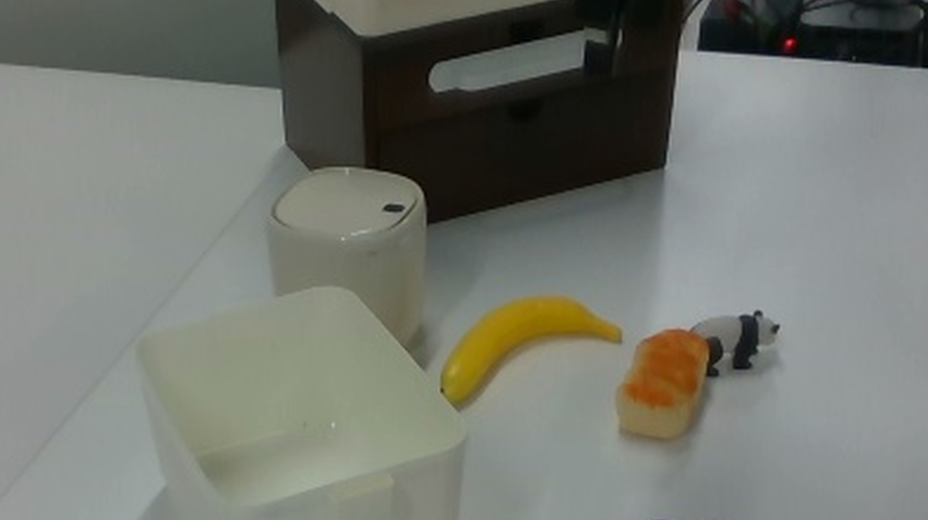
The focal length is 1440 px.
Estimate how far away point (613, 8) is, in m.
0.961
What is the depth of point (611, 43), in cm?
99.1
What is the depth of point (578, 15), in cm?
96.5
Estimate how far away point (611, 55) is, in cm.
99.6
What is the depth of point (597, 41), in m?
0.988
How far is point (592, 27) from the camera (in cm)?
98.3
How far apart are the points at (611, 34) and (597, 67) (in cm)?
2.4
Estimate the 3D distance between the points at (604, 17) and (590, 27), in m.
0.028
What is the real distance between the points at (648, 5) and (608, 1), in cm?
12.6
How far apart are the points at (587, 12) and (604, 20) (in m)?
0.013
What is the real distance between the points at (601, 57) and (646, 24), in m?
0.101
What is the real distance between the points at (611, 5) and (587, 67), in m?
0.057
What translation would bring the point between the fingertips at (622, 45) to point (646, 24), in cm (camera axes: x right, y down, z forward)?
2.4, -2.3, 2.7
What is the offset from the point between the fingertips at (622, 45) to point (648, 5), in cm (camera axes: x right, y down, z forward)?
2.3, -3.4, 1.8
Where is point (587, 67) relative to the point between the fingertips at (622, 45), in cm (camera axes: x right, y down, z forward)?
-3.3, 2.5, -3.7
